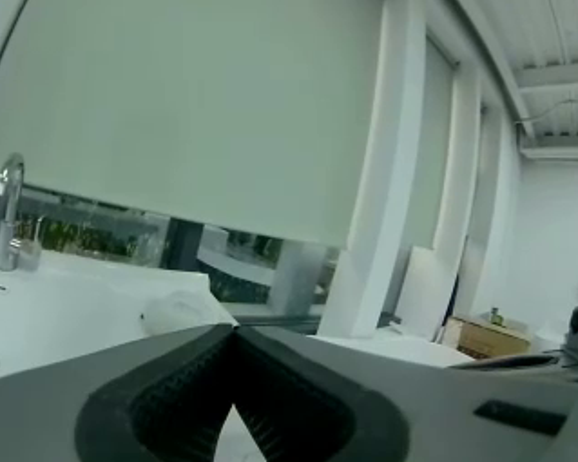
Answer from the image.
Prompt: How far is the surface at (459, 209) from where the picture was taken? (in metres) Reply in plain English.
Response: 2.06 meters, roughly.

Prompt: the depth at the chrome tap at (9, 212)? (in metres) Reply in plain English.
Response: Somewhere near 0.38 meters.

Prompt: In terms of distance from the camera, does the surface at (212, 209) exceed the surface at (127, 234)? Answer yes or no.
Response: no

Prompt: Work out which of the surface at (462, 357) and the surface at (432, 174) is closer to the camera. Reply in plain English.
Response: The surface at (462, 357).

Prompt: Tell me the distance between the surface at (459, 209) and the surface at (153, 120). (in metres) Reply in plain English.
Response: Straight line: 2.22 meters.

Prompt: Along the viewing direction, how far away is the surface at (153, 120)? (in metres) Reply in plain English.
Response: 0.73 meters from the camera.

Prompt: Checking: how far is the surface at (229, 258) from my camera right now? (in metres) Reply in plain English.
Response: Close to 1.74 meters.

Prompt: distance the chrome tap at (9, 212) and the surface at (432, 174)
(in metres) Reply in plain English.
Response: About 2.32 meters.

